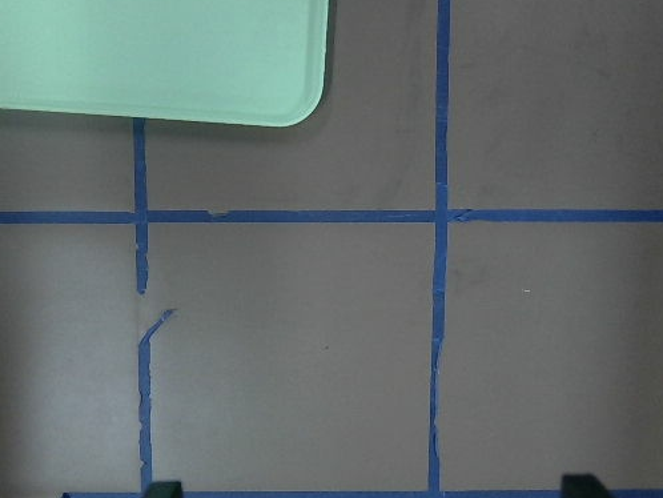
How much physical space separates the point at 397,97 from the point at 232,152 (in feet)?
0.446

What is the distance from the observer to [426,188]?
0.493 meters

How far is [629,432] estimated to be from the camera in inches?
20.19

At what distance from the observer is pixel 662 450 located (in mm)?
515

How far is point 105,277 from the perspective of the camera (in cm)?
49.2

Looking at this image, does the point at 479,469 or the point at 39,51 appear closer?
the point at 39,51

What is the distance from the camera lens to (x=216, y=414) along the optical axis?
0.503 meters

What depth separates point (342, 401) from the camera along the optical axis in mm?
505

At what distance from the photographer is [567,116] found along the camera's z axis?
0.492 m

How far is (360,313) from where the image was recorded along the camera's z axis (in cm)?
50.0

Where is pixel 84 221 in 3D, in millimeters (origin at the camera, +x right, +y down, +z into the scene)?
(-196, -22, 488)

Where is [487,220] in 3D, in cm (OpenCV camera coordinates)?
(12.5, -2.3, 49.7)

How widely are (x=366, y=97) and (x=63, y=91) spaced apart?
235mm

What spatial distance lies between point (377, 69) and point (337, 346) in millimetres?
221

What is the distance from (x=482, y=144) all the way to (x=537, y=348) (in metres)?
0.171

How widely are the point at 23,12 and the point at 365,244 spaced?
0.317m

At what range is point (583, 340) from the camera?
506 millimetres

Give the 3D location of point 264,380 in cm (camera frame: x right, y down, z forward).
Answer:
(-5.5, 10.7, 50.2)

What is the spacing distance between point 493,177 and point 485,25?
117 mm
